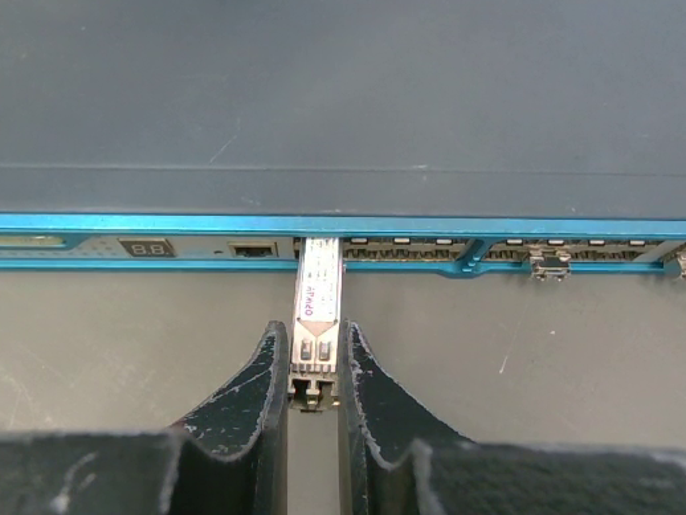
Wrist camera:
From where this photo was taken, how far away is the spot at (x=204, y=383)? Answer: 17.7 cm
Using depth, how far is the spot at (x=654, y=135) from the spot at (x=24, y=266)? Answer: 22.4 cm
the spot at (x=628, y=506) vs the spot at (x=654, y=135), which is further away Answer: the spot at (x=654, y=135)
Using depth, how far is the spot at (x=207, y=366) from the spot at (x=628, y=506)? Answer: 16.3 cm
How far is the spot at (x=388, y=351) from the spot at (x=551, y=322)? Answer: 6.2 cm
Please report the distance between the lens and the spot at (x=388, y=351). Answer: 18.5 cm
How far is the spot at (x=207, y=366) from me, looking through this camera? Answer: 17.9 cm
